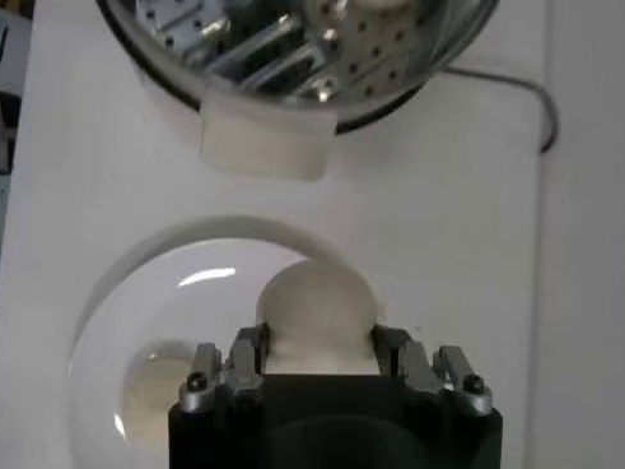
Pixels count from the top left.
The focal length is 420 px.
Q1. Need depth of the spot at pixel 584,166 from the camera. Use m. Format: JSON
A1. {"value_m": 0.468}

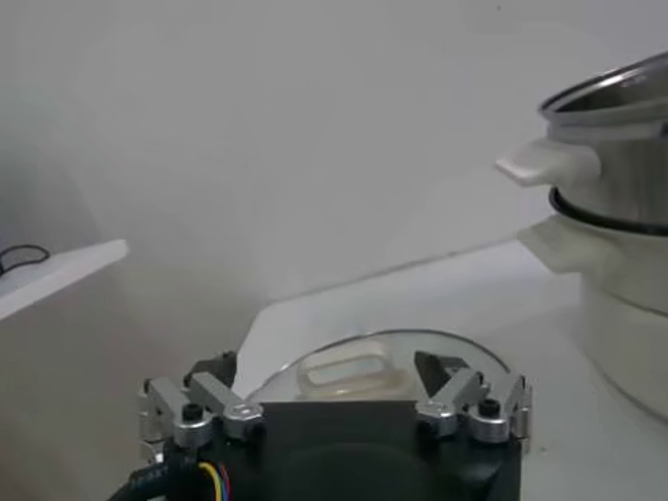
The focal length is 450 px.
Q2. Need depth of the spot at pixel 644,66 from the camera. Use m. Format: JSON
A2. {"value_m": 0.418}

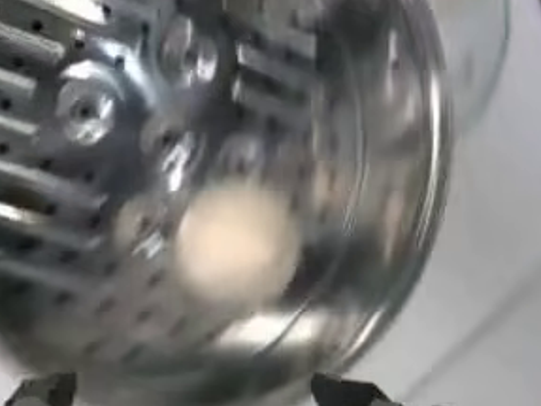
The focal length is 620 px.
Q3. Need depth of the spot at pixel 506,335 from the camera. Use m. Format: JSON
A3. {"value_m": 0.674}

